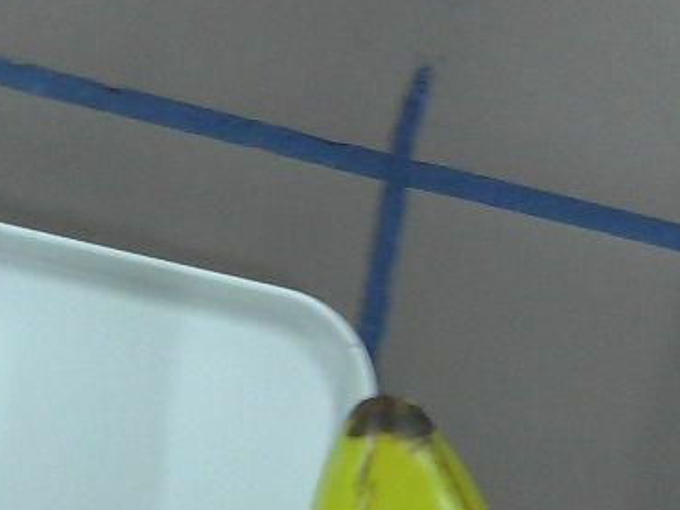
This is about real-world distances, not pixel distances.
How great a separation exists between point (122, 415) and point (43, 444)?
0.087 feet

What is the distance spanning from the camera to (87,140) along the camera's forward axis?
29.2cm

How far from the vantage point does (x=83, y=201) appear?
28.9cm

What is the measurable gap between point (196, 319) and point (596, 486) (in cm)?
14.9

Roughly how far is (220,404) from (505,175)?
12.8cm

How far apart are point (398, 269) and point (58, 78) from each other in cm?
13.4

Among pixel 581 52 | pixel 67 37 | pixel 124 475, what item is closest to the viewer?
pixel 124 475

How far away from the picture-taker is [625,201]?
0.311 metres

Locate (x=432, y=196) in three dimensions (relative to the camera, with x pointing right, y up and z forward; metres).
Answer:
(0.033, 0.021, 0.304)

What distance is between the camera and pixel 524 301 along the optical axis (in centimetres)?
30.2

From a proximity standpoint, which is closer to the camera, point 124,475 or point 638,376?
point 124,475

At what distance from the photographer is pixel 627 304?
306 mm

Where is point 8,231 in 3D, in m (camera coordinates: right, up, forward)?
(-0.107, 0.008, 0.275)

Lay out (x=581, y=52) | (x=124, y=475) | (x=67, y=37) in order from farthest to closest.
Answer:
(x=581, y=52) > (x=67, y=37) > (x=124, y=475)

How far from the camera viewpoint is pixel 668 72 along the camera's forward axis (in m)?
0.320

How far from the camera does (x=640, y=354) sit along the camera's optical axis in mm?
304

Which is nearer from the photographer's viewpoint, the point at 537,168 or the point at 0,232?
the point at 0,232

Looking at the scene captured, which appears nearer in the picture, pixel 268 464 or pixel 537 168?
pixel 268 464

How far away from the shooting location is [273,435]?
0.281 metres

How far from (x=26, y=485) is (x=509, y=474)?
0.160 meters

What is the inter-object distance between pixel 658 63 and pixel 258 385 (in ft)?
0.618

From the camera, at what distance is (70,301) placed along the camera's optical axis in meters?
0.281

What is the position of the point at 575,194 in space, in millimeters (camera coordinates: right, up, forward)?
(85, 22, 310)
